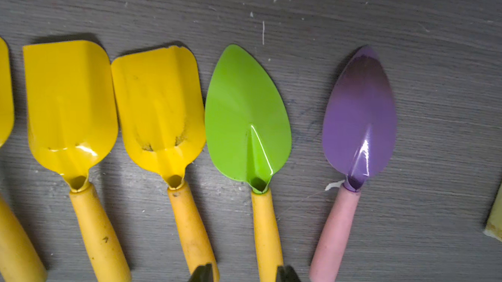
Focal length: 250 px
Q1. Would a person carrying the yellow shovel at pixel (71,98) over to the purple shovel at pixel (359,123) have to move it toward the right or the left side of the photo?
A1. Right.

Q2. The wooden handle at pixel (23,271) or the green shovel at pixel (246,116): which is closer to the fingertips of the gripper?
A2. The green shovel.

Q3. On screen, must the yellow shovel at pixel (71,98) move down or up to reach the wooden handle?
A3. Down.

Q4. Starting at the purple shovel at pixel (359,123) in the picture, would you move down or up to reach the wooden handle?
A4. Down.

